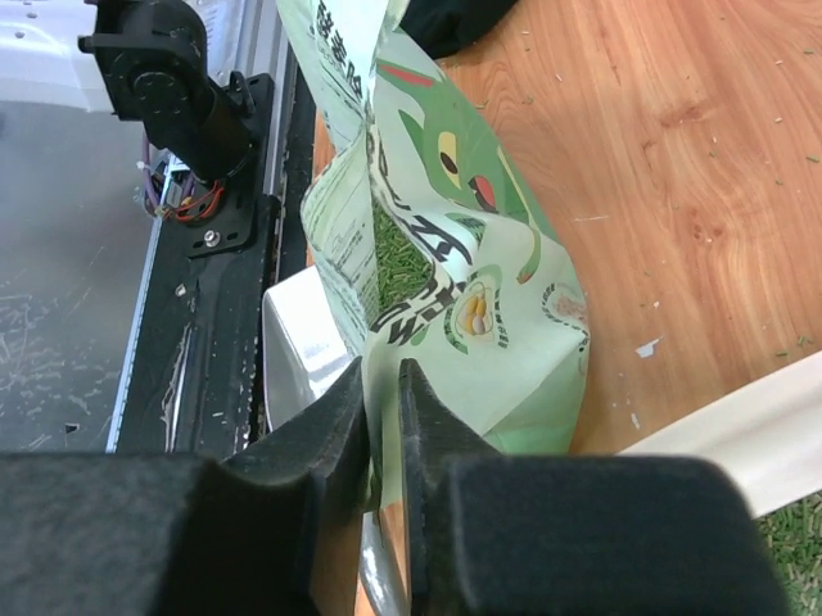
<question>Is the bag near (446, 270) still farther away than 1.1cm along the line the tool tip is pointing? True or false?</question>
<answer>true</answer>
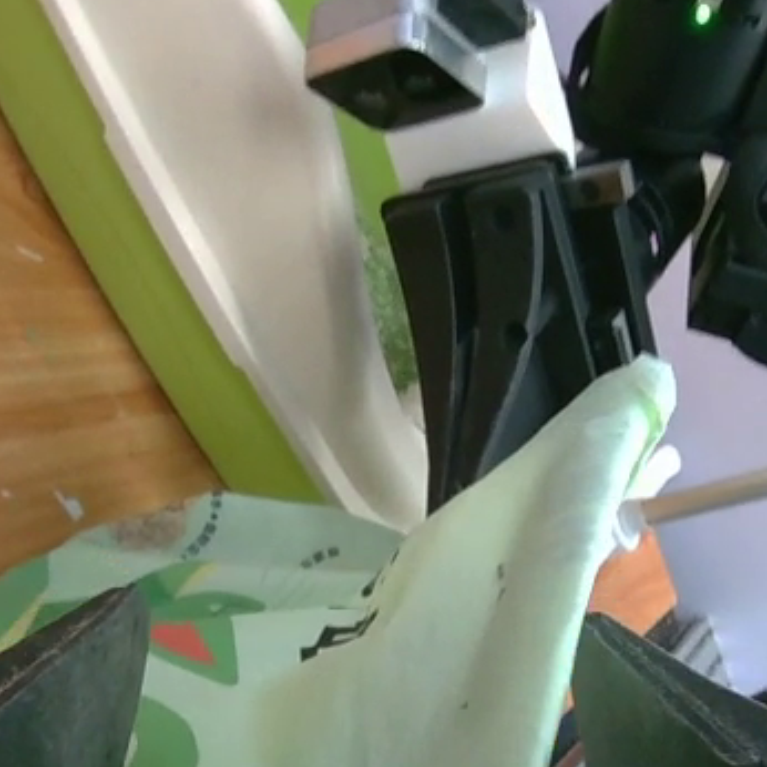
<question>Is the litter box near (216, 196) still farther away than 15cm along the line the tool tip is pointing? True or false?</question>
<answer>true</answer>
